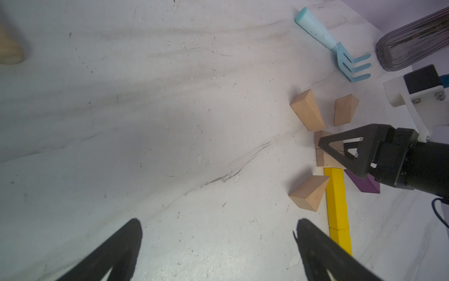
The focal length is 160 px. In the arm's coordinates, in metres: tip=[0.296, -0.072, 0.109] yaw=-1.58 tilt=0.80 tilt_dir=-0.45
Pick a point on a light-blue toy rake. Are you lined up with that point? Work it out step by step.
Light-blue toy rake: pixel (306, 20)
Where the gripper would land, going straight down: (187, 205)
Error right in the picture ~ 0.210 m
Error up in the picture ~ 0.307 m
Picture right, in the arm's axes = (cos(yaw), sin(yaw)) = (cos(-1.58), sin(-1.58)) = (-0.009, -1.000)
Picture up, in the arm's axes = (-sin(yaw), cos(yaw)) = (1.000, -0.009)
Move = error right * picture right + error up * picture up = 0.210 * (-0.009, -1.000) + 0.307 * (1.000, -0.009) = (0.305, -0.213) m
Goal = tip + move = (0.296, -0.072) + (0.305, -0.213) = (0.601, -0.285) m
Length of the move = sqrt(0.305**2 + (-0.213)**2) = 0.372 m
Lined up (within 0.02 m)? 0.372 >= 0.02, so no
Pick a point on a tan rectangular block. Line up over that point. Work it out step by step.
Tan rectangular block: pixel (326, 161)
Where the gripper would land, going straight down: (187, 205)
Error right in the picture ~ 0.232 m
Error up in the picture ~ 0.054 m
Picture right, in the arm's axes = (cos(yaw), sin(yaw)) = (cos(-1.58), sin(-1.58)) = (-0.009, -1.000)
Picture up, in the arm's axes = (-sin(yaw), cos(yaw)) = (1.000, -0.009)
Move = error right * picture right + error up * picture up = 0.232 * (-0.009, -1.000) + 0.054 * (1.000, -0.009) = (0.052, -0.232) m
Goal = tip + move = (0.296, -0.072) + (0.052, -0.232) = (0.348, -0.304) m
Length of the move = sqrt(0.052**2 + (-0.232)**2) = 0.238 m
Lined up to begin with (within 0.02 m)? 0.238 >= 0.02, so no
